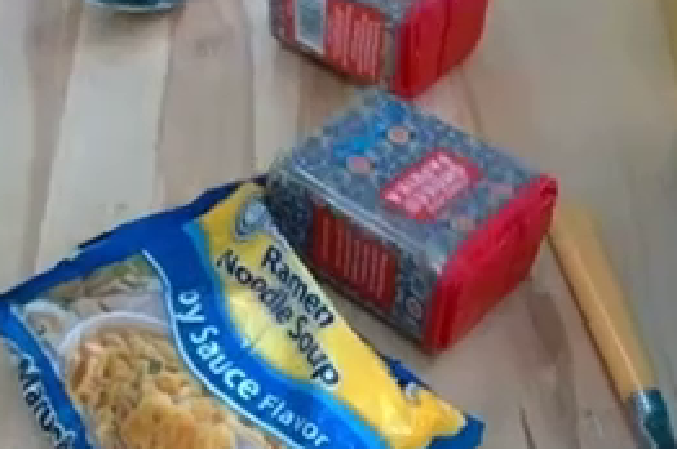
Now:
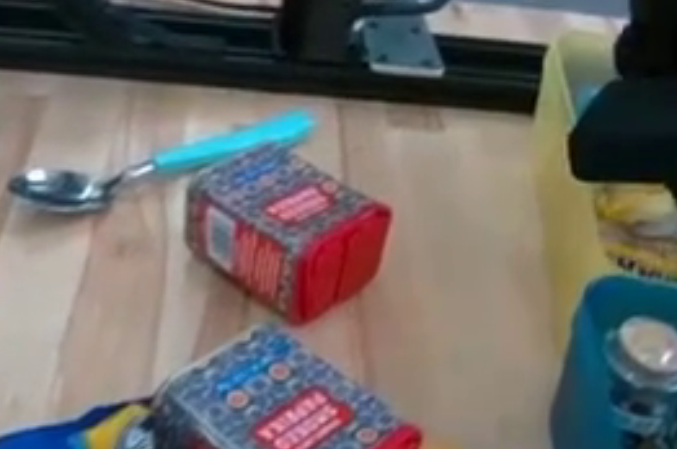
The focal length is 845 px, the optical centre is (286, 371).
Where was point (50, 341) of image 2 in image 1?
[144, 143]
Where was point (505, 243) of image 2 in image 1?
[614, 4]
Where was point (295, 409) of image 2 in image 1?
[421, 170]
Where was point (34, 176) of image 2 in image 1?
out of view
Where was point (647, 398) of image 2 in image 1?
out of view
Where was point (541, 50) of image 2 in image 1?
out of view
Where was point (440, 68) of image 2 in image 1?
out of view
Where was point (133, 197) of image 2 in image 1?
out of view
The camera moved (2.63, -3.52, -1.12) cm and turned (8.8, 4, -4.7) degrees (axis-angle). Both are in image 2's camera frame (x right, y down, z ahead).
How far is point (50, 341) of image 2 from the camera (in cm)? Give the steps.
In image 1: (144, 143)
Lens distortion: small
Without the rotation = (144, 143) rotated by (-8.8, -4, 4.7) degrees = (101, 263)
Disparity in y = 263 - 341 = -78 px
Pixels from centre = 263 - 371 = -108 px
Depth = (focal length * move down - pixels from centre * move ahead) / disparity = (845 * (-3.52) - (-108) * (-1.12)) / (-78) = (-2974.4 - 120.96) / (-78) = -3095.36 / (-78) = 39.7 cm
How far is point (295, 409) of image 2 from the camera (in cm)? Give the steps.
In image 1: (421, 170)
Lens distortion: small
Without the rotation = (421, 170) rotated by (-8.8, -4, 4.7) degrees = (369, 313)
Disparity in y = 313 - 409 = -96 px
Pixels from centre = 313 - 371 = -58 px
Depth = (focal length * move down - pixels from centre * move ahead) / disparity = (845 * (-3.52) - (-58) * (-1.12)) / (-96) = (-2974.4 - 64.96) / (-96) = -3039.36 / (-96) = 31.7 cm
